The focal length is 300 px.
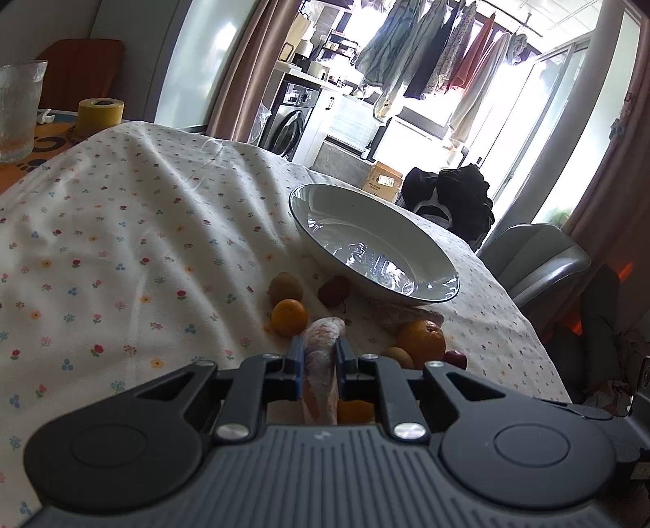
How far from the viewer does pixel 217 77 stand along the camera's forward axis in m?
0.918

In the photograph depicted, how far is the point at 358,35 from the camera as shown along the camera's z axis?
2.143m

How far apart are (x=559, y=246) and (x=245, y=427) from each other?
117.9 cm

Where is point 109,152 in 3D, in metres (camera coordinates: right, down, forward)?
(-0.260, -0.147, 0.284)

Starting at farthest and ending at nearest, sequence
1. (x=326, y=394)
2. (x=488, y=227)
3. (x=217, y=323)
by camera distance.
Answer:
1. (x=488, y=227)
2. (x=217, y=323)
3. (x=326, y=394)

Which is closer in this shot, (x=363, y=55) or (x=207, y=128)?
(x=207, y=128)

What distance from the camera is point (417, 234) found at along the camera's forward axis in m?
0.382

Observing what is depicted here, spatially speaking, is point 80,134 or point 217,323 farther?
point 80,134

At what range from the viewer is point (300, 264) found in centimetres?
27.4

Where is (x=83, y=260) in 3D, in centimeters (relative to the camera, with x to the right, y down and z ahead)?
(-17.0, -0.8, 16.8)

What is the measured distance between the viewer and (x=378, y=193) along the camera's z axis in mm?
2437

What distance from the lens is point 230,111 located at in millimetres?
1054

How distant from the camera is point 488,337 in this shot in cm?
31.7

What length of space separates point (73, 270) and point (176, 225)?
0.339 ft

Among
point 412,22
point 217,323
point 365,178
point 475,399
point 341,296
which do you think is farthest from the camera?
point 365,178

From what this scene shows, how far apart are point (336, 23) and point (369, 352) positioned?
120.03 inches

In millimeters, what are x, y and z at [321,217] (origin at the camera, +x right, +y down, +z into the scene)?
(1, -62, 342)

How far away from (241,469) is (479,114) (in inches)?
90.00

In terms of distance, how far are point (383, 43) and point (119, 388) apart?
7.459 ft

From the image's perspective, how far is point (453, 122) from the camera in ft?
5.726

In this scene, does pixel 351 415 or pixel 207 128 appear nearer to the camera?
pixel 351 415

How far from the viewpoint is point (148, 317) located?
16.4 cm

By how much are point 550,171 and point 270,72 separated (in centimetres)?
129.6
